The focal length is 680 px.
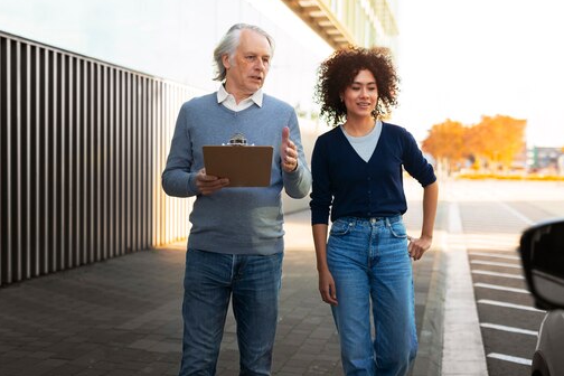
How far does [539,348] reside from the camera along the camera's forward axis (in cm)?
226

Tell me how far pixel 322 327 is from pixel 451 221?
13.1 m

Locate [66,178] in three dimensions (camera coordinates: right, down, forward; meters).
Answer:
(-2.72, -0.12, 8.66)

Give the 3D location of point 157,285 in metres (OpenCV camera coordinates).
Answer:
(-1.42, 1.12, 7.79)

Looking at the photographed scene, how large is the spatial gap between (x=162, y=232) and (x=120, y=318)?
533cm

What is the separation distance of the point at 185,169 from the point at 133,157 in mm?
7546

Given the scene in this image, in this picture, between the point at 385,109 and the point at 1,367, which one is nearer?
the point at 385,109

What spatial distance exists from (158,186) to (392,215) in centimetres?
854

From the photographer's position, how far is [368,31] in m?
33.0

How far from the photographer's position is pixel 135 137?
10.4 meters

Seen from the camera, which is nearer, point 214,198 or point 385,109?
point 214,198

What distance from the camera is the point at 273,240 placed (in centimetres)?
300

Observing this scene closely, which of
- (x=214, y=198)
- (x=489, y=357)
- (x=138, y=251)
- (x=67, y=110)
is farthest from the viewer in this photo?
(x=138, y=251)

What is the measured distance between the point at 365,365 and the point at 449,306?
443 cm

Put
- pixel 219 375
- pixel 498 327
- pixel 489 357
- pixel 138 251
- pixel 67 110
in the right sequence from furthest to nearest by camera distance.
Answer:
pixel 138 251
pixel 67 110
pixel 498 327
pixel 489 357
pixel 219 375

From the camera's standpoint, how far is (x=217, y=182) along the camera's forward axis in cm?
274

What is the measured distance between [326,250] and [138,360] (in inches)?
88.8

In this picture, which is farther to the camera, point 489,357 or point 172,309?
point 172,309

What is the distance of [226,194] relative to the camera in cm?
292

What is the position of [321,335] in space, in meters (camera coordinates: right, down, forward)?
(0.33, 1.22, 5.62)

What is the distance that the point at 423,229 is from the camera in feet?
10.9

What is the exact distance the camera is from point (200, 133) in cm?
297

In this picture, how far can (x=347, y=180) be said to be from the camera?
313 centimetres
